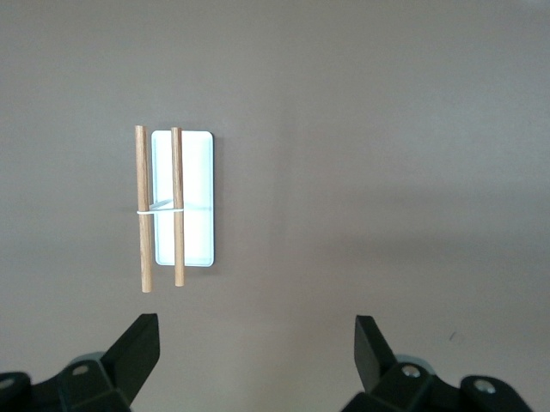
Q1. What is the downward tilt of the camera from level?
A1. Approximately 83 deg

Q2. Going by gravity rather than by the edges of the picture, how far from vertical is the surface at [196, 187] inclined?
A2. Approximately 90 deg

